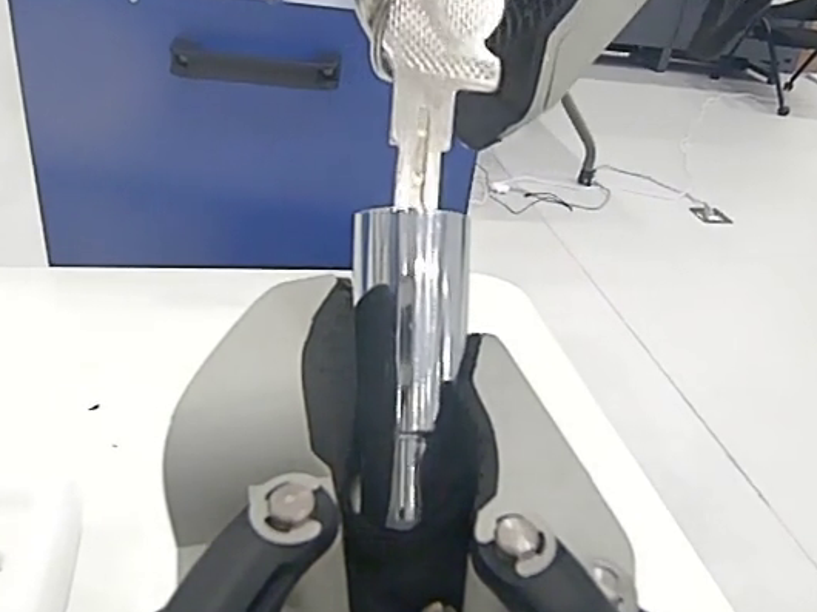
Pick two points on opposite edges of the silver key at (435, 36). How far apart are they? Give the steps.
Actual size ≈ 2.1 cm
Endpoints: (370, 54), (501, 19)
Size in the image = √((501 − 370)² + (54 − 19)²) = 136 px
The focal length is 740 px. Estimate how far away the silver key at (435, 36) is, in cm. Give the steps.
Distance from the camera = focal length × actual size / size in the image = 740 × 2.1 / 136 = 11.4 cm
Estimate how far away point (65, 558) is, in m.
0.367
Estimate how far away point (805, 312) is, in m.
2.113
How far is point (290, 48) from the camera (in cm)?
62.1
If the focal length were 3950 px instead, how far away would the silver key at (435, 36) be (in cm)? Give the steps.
Distance from the camera = focal length × actual size / size in the image = 3950 × 2.1 / 136 = 61.0 cm
